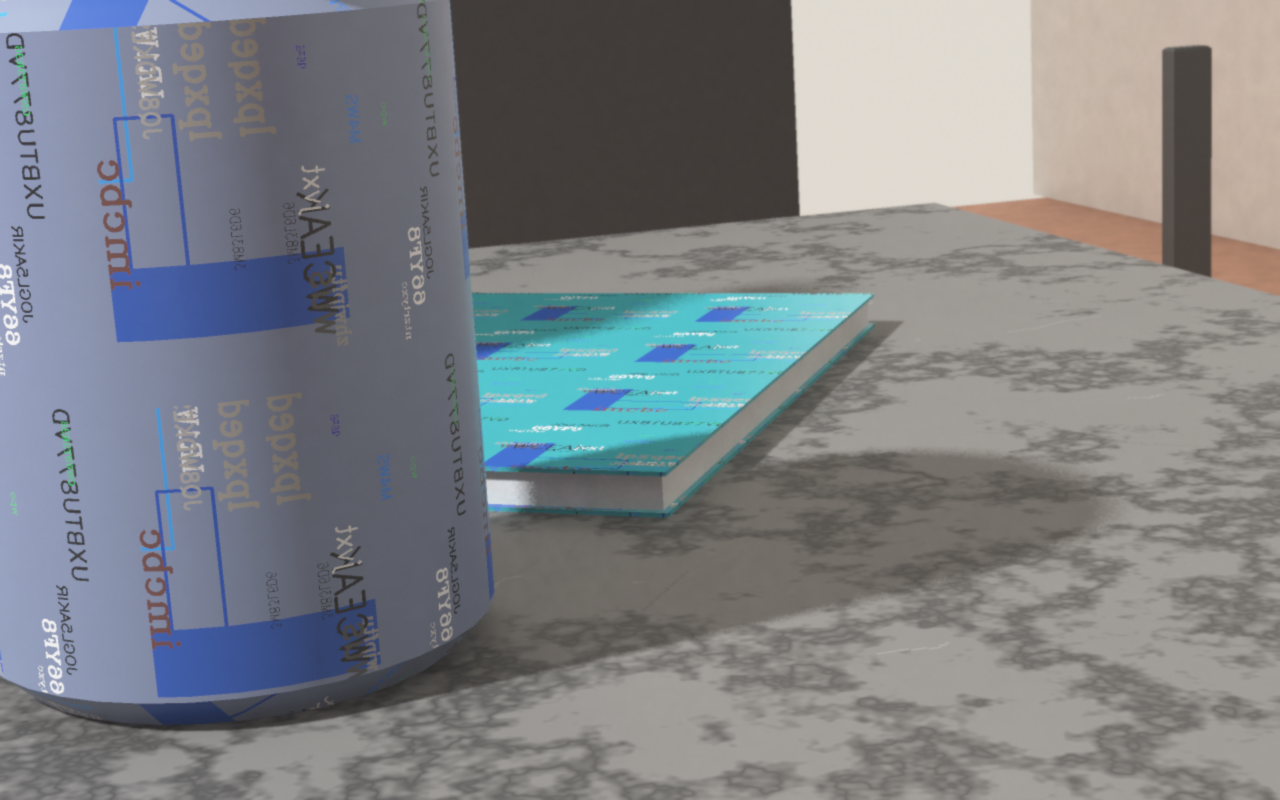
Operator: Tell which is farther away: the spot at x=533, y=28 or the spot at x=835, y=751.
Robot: spot at x=533, y=28
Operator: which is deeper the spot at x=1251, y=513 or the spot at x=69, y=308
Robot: spot at x=1251, y=513
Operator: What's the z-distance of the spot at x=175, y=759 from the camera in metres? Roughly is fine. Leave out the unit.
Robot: 0.32
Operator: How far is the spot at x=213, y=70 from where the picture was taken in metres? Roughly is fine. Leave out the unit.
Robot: 0.31
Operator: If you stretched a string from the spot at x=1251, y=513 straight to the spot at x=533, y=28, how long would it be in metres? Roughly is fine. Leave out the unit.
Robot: 0.64
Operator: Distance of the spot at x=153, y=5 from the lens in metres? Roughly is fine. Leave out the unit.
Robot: 0.31
